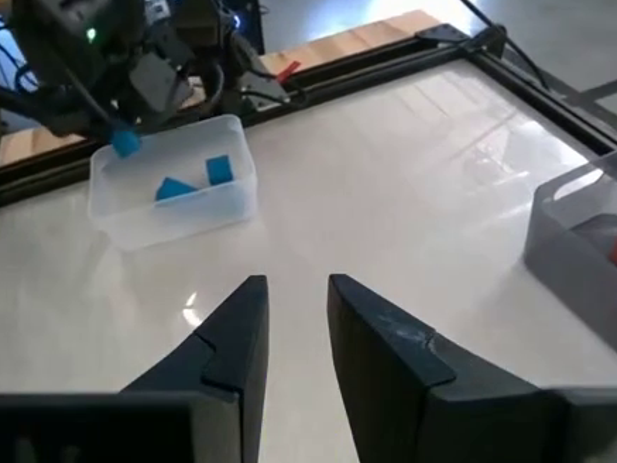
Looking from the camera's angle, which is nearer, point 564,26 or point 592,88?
point 592,88

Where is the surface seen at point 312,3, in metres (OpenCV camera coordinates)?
(0.021, -1.462, 2.920)

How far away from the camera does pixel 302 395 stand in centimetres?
39.4

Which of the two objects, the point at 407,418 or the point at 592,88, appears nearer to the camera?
the point at 407,418

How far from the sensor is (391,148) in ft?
1.955

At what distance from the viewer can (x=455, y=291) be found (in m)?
0.450

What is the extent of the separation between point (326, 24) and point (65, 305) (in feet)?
8.554

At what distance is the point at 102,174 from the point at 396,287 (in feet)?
1.191

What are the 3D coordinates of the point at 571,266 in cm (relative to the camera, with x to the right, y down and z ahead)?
(21.5, 2.8, 40.0)

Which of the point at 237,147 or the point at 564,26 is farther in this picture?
the point at 564,26

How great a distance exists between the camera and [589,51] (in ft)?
7.423

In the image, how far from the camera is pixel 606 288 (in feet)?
1.234

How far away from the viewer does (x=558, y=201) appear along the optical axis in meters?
0.447

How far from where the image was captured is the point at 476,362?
70 mm

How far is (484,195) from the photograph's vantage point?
527 mm

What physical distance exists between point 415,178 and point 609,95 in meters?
1.909

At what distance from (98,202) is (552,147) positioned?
53.6 centimetres
